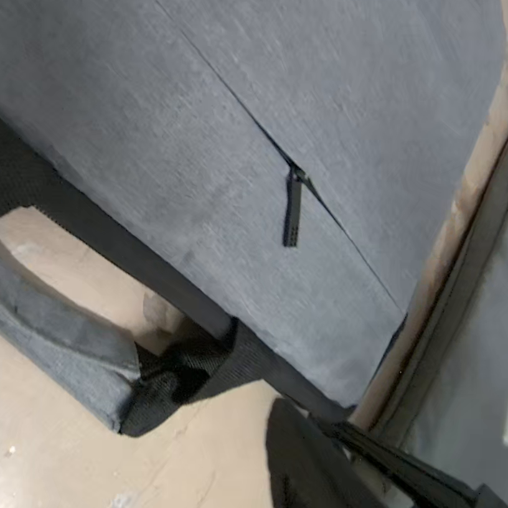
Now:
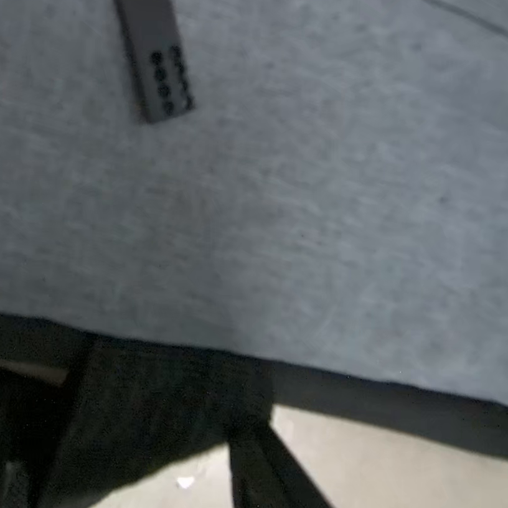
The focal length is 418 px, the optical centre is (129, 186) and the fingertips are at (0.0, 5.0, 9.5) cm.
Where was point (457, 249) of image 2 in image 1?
[333, 321]
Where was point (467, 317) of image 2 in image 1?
[329, 348]
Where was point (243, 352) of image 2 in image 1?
[269, 345]
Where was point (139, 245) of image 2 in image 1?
[269, 286]
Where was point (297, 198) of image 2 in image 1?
[307, 285]
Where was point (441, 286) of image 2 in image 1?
[326, 333]
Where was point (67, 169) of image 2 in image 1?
[263, 253]
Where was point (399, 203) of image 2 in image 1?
[326, 298]
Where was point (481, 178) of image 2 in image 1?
[344, 297]
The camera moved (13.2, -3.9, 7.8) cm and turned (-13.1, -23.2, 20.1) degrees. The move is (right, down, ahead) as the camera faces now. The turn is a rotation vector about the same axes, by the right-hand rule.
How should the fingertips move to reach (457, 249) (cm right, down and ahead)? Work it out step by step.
Same point in image 1: (333, 321)
Lens distortion: small
Corrected for the turn = (333, 321) rotated by (13.1, 23.2, -20.1) degrees = (631, 113)
Parallax in x = 631 - 457 = 174 px
Pixels from centre = 631 - 129 = 502 px
Depth = (focal length * move right - pixels from centre * move ahead) / parallax = (418 * 13.2 - 502 * 7.8) / 174 = (5517.6 - 3915.6) / 174 = 1602 / 174 = 9.2 cm
Right of the camera = (x - centre x) * depth / focal length = (457 - 129) * 9.2 / 418 = 7.2 cm
Down from the camera = (y - centre y) * depth / focal length = (249 - 186) * 9.2 / 418 = 1.4 cm
From the fingertips = (right, down, depth) - fingertips = (7.2, 1.4, 9.2) - (0.0, 5.0, 9.5) = (7.2, -3.6, -0.3) cm
Between the fingers? no
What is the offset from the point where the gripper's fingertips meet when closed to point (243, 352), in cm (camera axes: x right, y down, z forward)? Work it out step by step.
Same point in image 1: (269, 345)
Lens distortion: small
Corrected for the turn = (269, 345) rotated by (13.1, 23.2, -20.1) degrees = (529, 169)
Parallax in x = 529 - 243 = 286 px
Pixels from centre = 529 - 129 = 400 px
Depth = (focal length * move right - pixels from centre * move ahead) / parallax = (418 * 13.2 - 400 * 7.8) / 286 = (5517.6 - 3120) / 286 = 2397.6 / 286 = 8.4 cm
Right of the camera ~ 2.3 cm
Down from the camera ~ 3.1 cm
From the fingertips = (right, down, depth) - fingertips = (2.3, 3.1, 8.4) - (0.0, 5.0, 9.5) = (2.3, -1.9, -1.1) cm
Between the fingers? no
